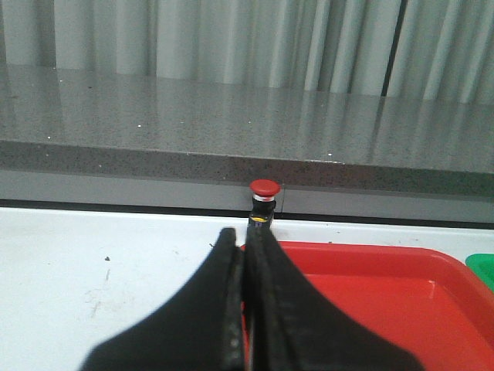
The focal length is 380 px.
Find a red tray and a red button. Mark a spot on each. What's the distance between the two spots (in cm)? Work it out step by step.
Red tray: pixel (414, 295), depth: about 41.8 cm
Red button: pixel (263, 187), depth: about 47.9 cm
Gap in the image plane: about 19.9 cm
Depth gap = 47.9 - 41.8 = 6.1 cm
Straight-line distance = sqrt(gap in the image plane^2 + depth gap^2) = sqrt(19.9^2 + 6.1^2) = 20.8 cm
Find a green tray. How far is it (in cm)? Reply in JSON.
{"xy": [481, 263], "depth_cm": 44.1}
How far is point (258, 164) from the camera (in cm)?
52.5
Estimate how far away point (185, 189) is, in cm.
54.1
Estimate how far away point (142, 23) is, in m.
1.075
